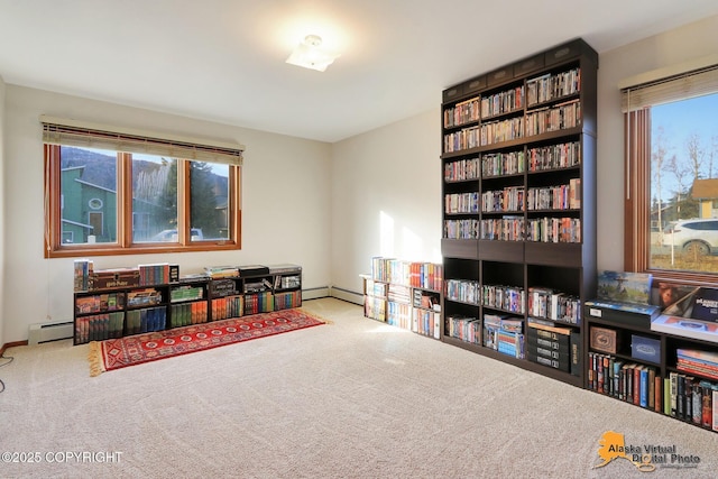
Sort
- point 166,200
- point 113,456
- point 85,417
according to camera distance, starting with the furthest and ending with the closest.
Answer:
1. point 166,200
2. point 85,417
3. point 113,456

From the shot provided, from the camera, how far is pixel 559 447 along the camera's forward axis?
79.7 inches

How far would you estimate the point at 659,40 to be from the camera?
2678 millimetres

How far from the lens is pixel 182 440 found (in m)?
2.08

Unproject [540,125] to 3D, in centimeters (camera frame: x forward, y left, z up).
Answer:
(306, -160, 101)

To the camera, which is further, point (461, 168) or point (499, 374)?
point (461, 168)

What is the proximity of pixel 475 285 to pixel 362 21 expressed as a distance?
2.61 m

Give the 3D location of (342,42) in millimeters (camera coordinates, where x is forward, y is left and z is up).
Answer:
(2816, 132, 1603)

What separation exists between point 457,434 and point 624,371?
1430 millimetres

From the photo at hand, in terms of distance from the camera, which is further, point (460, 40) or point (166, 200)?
point (166, 200)

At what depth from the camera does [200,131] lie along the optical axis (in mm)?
4848

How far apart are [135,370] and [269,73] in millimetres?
3025

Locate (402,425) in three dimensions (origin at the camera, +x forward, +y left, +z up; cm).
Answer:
(224, -28, -120)

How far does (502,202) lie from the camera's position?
338 centimetres

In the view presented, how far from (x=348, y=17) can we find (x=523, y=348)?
3125mm

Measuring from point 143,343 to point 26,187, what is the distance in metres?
2.10

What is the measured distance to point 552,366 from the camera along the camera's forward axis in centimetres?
297

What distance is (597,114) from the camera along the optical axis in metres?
2.99

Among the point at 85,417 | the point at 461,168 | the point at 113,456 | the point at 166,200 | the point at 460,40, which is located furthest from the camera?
the point at 166,200

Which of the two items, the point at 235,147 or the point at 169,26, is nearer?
the point at 169,26

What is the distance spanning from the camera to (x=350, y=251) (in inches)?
230

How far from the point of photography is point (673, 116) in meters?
2.67

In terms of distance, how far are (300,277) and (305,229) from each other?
965 mm
